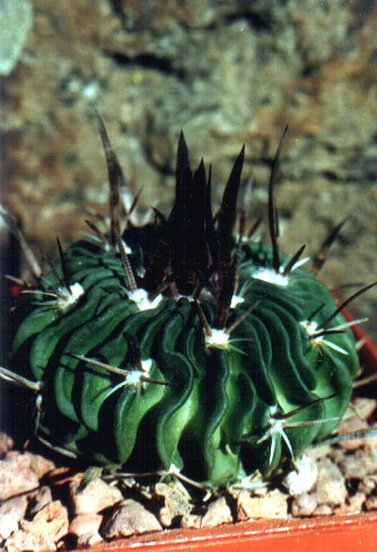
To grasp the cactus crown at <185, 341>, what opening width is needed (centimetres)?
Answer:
6.9
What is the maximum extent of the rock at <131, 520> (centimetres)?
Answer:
1.0
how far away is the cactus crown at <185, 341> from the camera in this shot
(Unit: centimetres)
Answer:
16.7
